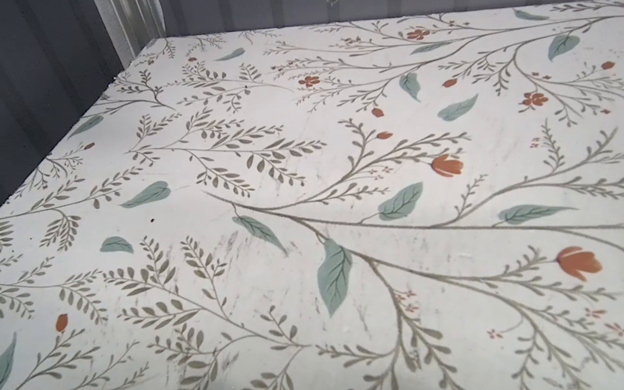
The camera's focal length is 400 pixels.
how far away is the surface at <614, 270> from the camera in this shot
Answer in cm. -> 17.2 centimetres
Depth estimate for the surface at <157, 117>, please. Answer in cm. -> 30.2 centimetres
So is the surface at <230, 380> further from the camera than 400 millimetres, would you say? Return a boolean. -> false
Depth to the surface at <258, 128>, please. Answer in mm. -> 275 millimetres
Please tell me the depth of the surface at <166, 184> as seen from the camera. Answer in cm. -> 24.4 centimetres
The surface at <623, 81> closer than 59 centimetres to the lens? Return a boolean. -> true
